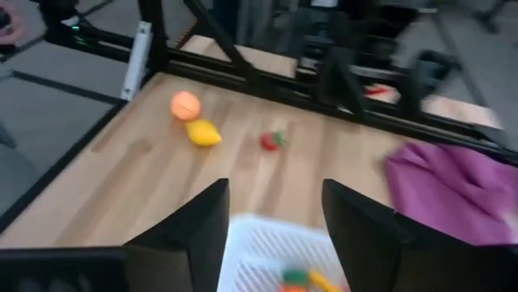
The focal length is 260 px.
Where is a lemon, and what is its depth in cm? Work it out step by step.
Position in the image: (202, 132)
Edge pixels: (199, 119), (207, 146)
Span in pixels = sqrt((207 - 199)**2 + (146 - 119)**2) = 28 px
Physical span ~ 4.7 cm
Depth = focal length * physical span / span in pixels = 260 * 4.7 / 28 = 43.6 cm
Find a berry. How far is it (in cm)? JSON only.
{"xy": [271, 141], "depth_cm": 45.6}
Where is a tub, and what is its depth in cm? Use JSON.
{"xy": [275, 259], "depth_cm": 33.2}
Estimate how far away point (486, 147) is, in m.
0.514
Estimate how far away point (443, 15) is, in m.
3.590
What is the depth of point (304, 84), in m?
0.573
